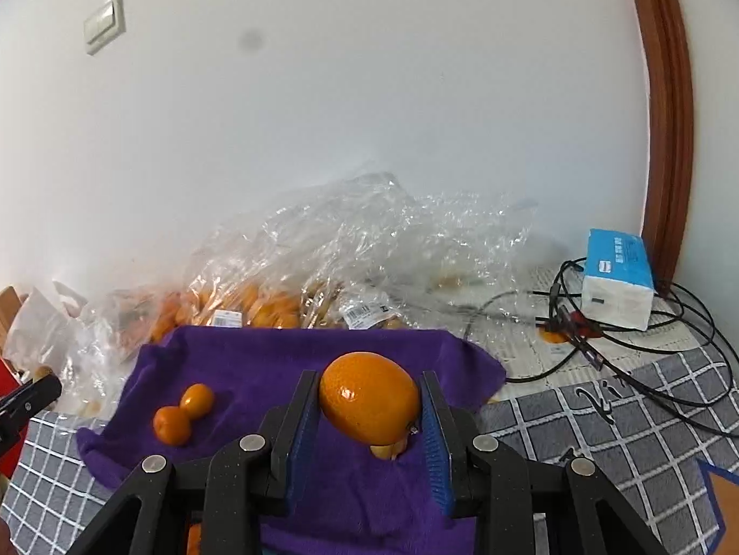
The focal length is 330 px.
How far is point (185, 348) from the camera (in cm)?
36.7
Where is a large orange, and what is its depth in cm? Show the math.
Pixel: (369, 396)
Edges: (324, 372), (412, 423)
Span in the image = sqrt((412 - 324)^2 + (423 - 372)^2) = 102 px
Actual span: about 3.4 cm
Depth = focal length * actual span / span in the image = 330 * 3.4 / 102 = 11.0 cm
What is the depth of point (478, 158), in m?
0.379
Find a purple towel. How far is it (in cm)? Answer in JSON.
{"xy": [366, 516], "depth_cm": 19.7}
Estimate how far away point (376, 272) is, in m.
0.373
